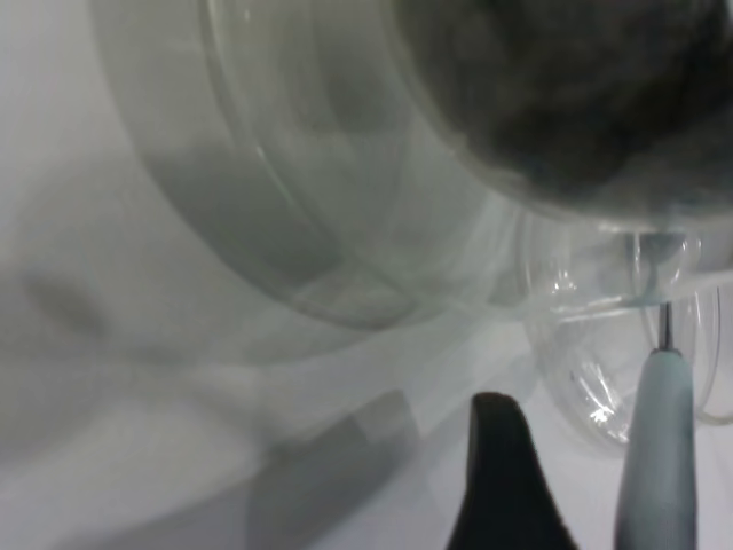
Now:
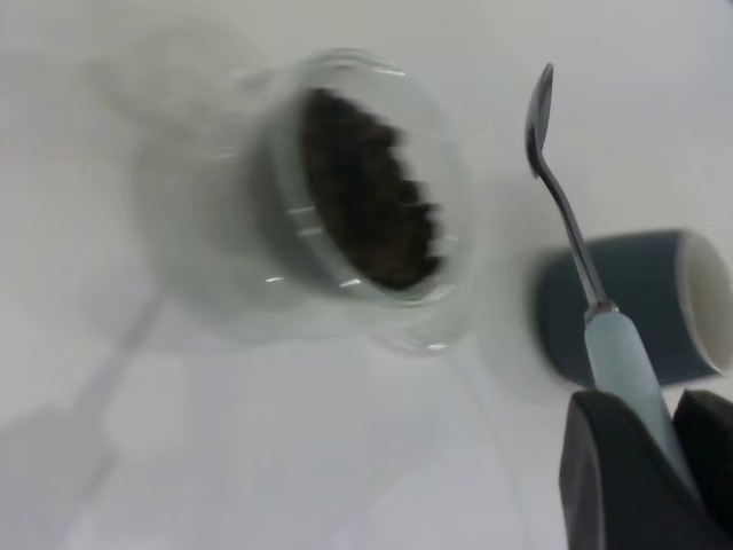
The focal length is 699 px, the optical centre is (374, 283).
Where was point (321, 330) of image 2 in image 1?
[470, 264]
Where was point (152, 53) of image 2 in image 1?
out of view
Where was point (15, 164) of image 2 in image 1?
out of view
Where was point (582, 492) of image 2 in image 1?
on the gripper
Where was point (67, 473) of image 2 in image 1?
out of view
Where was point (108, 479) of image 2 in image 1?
out of view
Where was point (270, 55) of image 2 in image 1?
out of view
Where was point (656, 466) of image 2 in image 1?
on the gripper
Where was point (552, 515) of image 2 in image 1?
out of view
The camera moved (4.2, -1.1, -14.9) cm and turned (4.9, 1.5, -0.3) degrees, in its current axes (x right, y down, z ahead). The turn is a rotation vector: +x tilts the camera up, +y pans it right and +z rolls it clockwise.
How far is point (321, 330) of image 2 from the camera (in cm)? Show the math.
In image 1: (470, 264)
Lens distortion: small
Corrected for the turn = (470, 264) rotated by (-4.9, -1.5, 0.3) degrees = (451, 324)
Shift in x = 451 - 321 = 130 px
Pixels from centre = 451 - 374 = 77 px
Depth = (focal length * move right - pixels from centre * move ahead) / shift = (699 * 4.2 - 77 * (-14.9)) / 130 = (2935.8 - (-1147.3)) / 130 = 4083.1 / 130 = 31.4 cm
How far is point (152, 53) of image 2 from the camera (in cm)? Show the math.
In image 1: out of view, so can't triangulate
Estimated depth: about 28.3 cm
